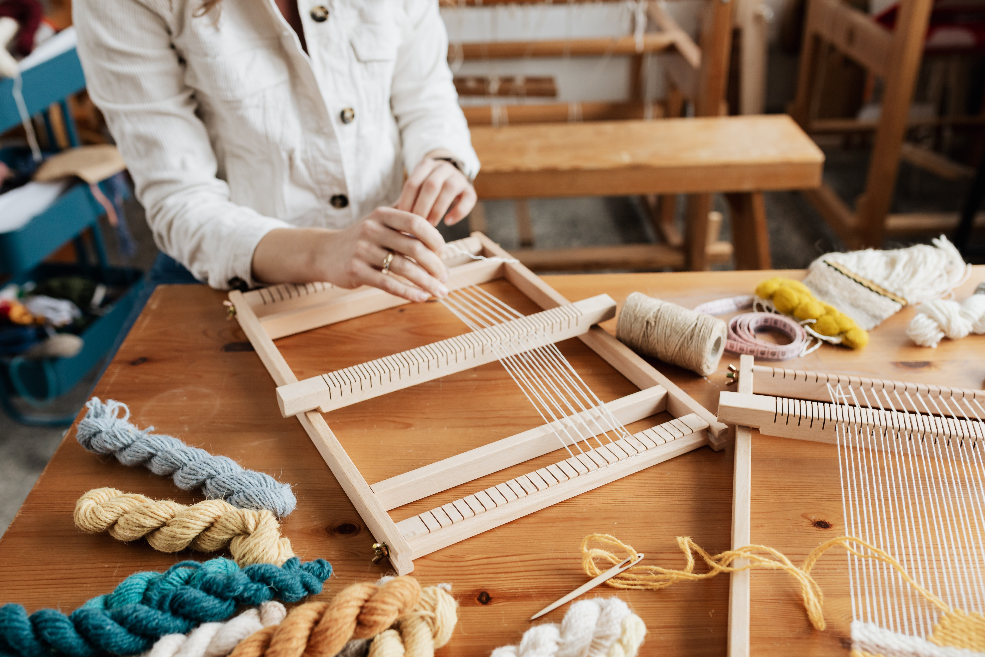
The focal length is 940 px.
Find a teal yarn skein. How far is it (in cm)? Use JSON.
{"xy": [180, 460], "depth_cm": 67.9}
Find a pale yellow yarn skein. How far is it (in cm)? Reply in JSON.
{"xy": [185, 525], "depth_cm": 62.1}
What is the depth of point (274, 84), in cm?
94.2
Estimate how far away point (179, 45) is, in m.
0.895
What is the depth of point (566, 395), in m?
0.767
